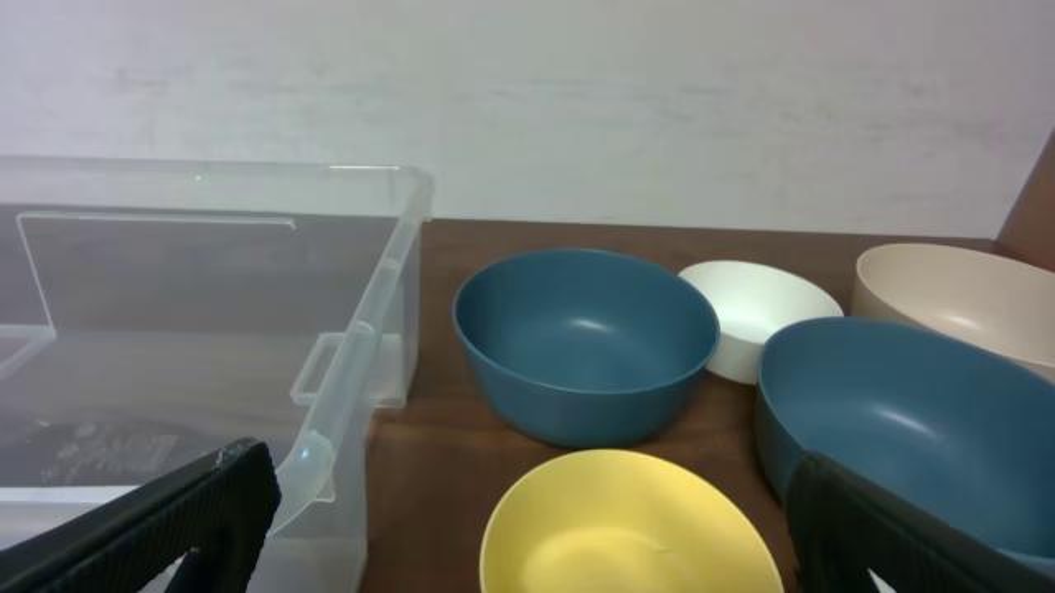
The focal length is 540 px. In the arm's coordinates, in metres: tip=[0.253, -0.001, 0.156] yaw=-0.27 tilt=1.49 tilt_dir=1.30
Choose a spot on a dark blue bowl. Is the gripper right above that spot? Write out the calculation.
Dark blue bowl: at (587, 330)
Going straight down, the gripper lands: below the image
Gap right in the image ≈ 0.046 m
Gap up in the image ≈ 0.276 m
Image right, in the arm's axes = (cos(yaw), sin(yaw)) = (cos(-0.27), sin(-0.27)) = (0.964, -0.267)
Image up, in the arm's axes = (-sin(yaw), cos(yaw)) = (0.267, 0.964)
Move = gap right × image right + gap up × image up = 0.046 × (0.964, -0.267) + 0.276 × (0.267, 0.964) = (0.118, 0.254) m
Target = tip + move = (0.253, -0.001) + (0.118, 0.254) = (0.371, 0.253) m
Distance to move = √(0.118² + 0.254²) = 0.280 m
Lined up (within 0.02 m)? 0.280 ≥ 0.02, so no
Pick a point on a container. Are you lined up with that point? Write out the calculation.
Container: at (210, 294)
Going straight down, the gripper lands: below the image
Gap right in the image ≈ -0.230 m
Gap up in the image ≈ 0.269 m
Image right, in the arm's axes = (cos(yaw), sin(yaw)) = (cos(-0.27), sin(-0.27)) = (0.964, -0.267)
Image up, in the arm's axes = (-sin(yaw), cos(yaw)) = (0.267, 0.964)
Move = gap right × image right + gap up × image up = -0.230 × (0.964, -0.267) + 0.269 × (0.267, 0.964) = (-0.150, 0.321) m
Target = tip + move = (0.253, -0.001) + (-0.150, 0.321) = (0.103, 0.320) m
Distance to move = √((-0.150)² + 0.321²) = 0.354 m
Lined up (within 0.02 m)? 0.354 ≥ 0.02, so no
